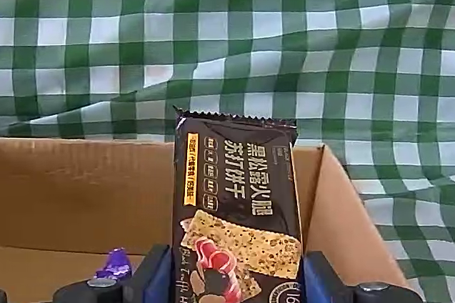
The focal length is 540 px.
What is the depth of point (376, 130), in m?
0.641
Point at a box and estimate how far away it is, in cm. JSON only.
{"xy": [23, 216], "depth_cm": 40.6}
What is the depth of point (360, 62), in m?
0.613
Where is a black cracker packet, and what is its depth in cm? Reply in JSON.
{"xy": [238, 299], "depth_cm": 13.1}
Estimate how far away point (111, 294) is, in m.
0.098
